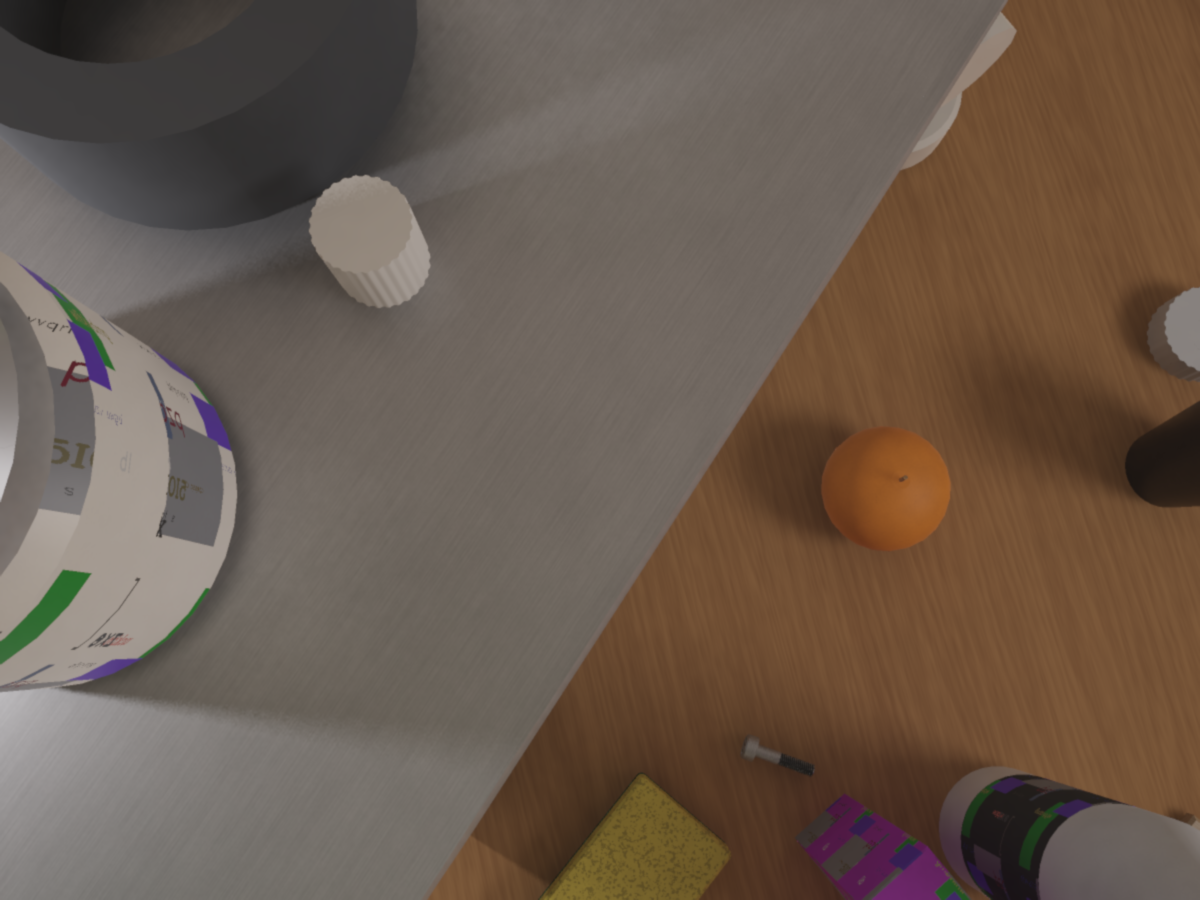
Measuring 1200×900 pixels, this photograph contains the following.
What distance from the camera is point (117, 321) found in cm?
26.5

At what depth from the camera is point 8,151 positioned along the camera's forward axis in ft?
0.90

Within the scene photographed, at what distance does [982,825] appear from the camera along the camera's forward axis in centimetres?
58.1

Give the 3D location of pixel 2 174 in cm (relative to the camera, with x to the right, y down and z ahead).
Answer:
(-15.3, -7.1, 27.2)

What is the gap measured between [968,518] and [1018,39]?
1.114 feet

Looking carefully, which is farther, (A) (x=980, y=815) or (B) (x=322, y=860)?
(A) (x=980, y=815)

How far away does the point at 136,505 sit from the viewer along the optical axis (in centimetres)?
19.8

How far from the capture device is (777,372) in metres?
0.70

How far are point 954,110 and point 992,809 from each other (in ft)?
1.42

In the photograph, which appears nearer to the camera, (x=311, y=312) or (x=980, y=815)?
(x=311, y=312)

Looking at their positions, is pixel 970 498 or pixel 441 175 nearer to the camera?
pixel 441 175

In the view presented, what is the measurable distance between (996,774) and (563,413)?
0.48 meters

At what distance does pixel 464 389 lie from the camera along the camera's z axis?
26.2 cm

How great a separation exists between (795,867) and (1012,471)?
285 millimetres

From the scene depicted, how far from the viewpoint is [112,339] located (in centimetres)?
20.7

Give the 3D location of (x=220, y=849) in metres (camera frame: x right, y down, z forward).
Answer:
(-0.087, 0.092, 0.243)

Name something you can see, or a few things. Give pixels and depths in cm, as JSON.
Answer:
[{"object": "bolt", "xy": [773, 756], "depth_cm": 64.3}]

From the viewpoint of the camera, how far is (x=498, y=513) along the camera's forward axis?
256mm
